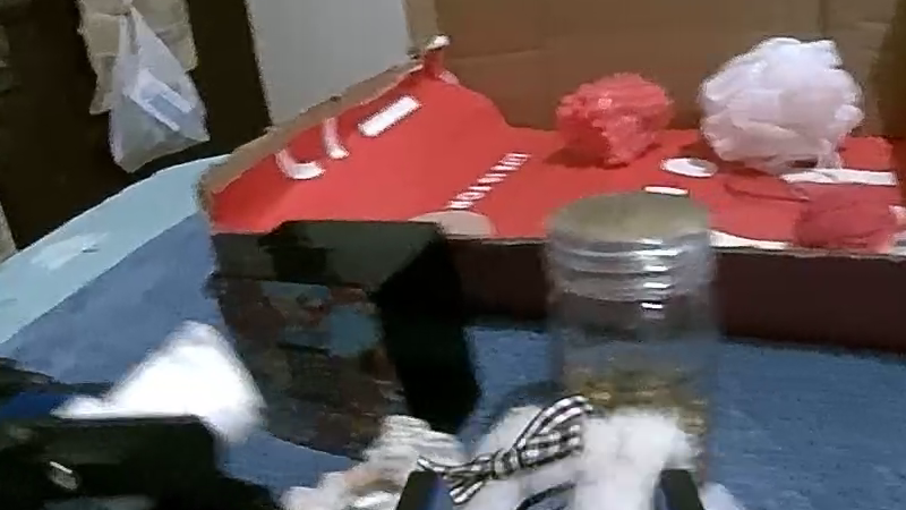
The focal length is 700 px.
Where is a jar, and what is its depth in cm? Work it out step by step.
Location: (634, 338)
Opposite edges: (551, 326), (713, 319)
Size in pixels = √((713 − 551)² + (326 − 319)²) = 162 px
Real size ≈ 3.9 cm
Distance from the camera = focal length × real size ÷ size in pixels = 700 × 3.9 ÷ 162 = 16.9 cm
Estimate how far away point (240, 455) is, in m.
0.222
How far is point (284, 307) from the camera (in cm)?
19.0
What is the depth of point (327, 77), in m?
1.566
